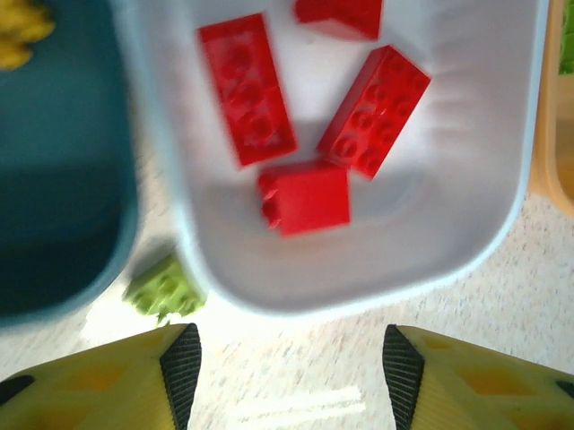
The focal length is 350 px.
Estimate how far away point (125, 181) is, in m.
0.120
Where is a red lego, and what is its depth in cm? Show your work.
Location: (236, 45)
Edge pixels: (229, 21), (266, 159)
Size in the image = √((266 - 229)² + (159 - 21)²) = 143 px
Real size ≈ 6.2 cm
Distance from the camera = focal length × real size / size in the image = 350 × 6.2 / 143 = 15.2 cm
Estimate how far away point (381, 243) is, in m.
0.204
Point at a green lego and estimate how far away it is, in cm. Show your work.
Location: (162, 291)
Edge pixels: (140, 312), (187, 279)
Size in the image = √((187 - 140)² + (312 - 279)²) = 57 px
Real size ≈ 3.0 cm
Distance from the camera = focal length × real size / size in the image = 350 × 3.0 / 57 = 18.4 cm
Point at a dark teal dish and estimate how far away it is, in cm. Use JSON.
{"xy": [68, 199], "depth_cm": 17.3}
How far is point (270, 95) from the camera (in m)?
0.163
